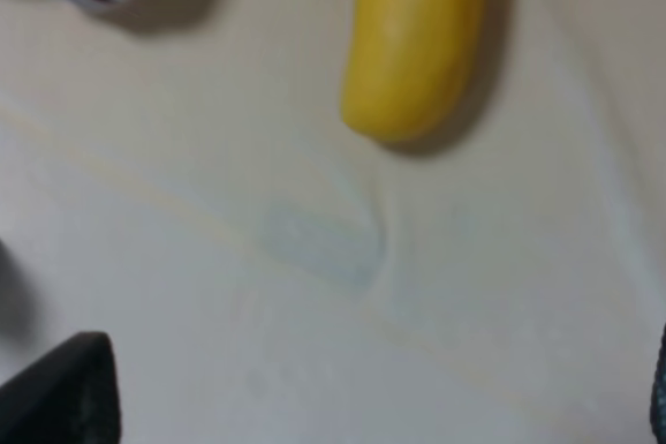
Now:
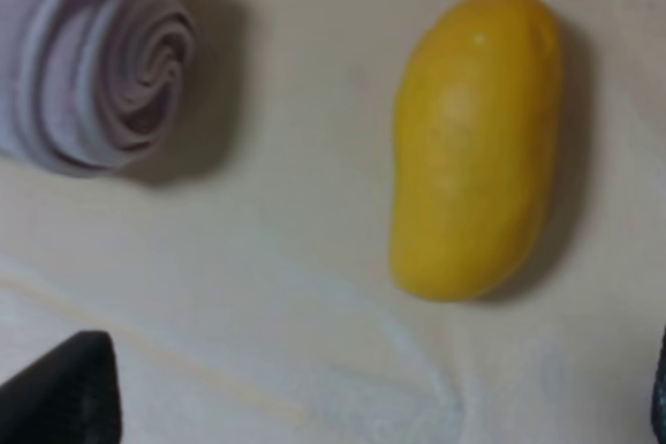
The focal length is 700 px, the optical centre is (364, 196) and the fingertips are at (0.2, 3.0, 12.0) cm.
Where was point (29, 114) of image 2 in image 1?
out of view
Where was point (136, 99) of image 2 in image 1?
out of view
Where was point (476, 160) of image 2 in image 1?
[420, 11]
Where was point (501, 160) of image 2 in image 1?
[439, 14]
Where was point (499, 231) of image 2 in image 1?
[432, 75]
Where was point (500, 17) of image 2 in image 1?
out of view
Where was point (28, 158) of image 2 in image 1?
out of view
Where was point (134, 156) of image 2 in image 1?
out of view
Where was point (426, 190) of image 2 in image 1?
[378, 34]
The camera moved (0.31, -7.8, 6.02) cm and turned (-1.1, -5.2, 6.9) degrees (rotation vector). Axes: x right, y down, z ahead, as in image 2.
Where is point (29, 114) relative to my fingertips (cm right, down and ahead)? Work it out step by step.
Same point in image 1: out of view, so can't triangulate
Depth: about 26.0 cm
Right of the camera = (x - centre x) * depth / focal length = (29 - 364) * 26.0 / 700 = -12.4 cm
Down from the camera = (y - centre y) * depth / focal length = (114 - 196) * 26.0 / 700 = -3.0 cm
From the fingertips = (right, down, depth) - fingertips = (-12.4, -3.0, 26.0) - (0.2, 3.0, 12.0) = (-12.6, -6.0, 14.0) cm
Would closing now pinch that exact spot? no
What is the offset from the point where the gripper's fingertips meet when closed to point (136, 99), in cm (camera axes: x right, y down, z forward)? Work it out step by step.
Same point in image 1: out of view, so can't triangulate
Depth: about 28.3 cm
Right of the camera = (x - centre x) * depth / focal length = (136 - 364) * 28.3 / 700 = -9.2 cm
Down from the camera = (y - centre y) * depth / focal length = (99 - 196) * 28.3 / 700 = -3.9 cm
From the fingertips = (right, down, depth) - fingertips = (-9.2, -3.9, 28.3) - (0.2, 3.0, 12.0) = (-9.4, -6.9, 16.3) cm
Would closing now pinch that exact spot? no
